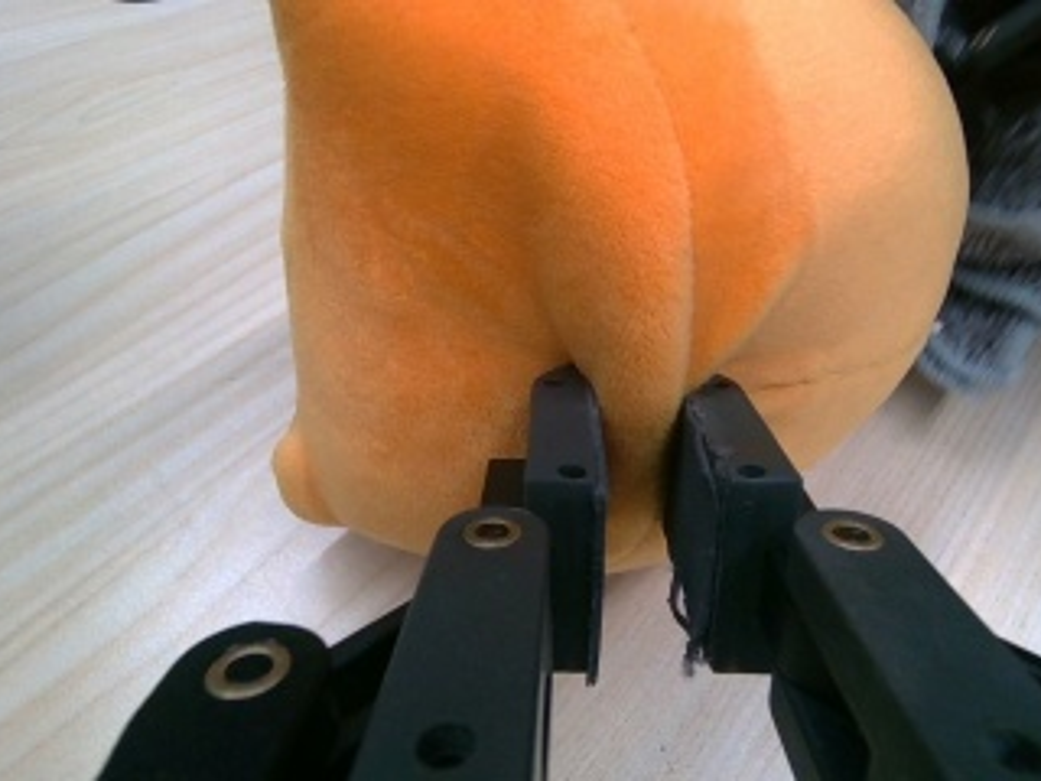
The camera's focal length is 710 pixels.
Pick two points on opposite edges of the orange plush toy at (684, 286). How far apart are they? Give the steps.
Real span ≈ 10.7 cm
Edge pixels: (287, 286), (945, 286)
Span in pixels = 945 - 287 = 658 px
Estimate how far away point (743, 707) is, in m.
0.14
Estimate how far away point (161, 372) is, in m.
0.18
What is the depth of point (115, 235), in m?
0.21
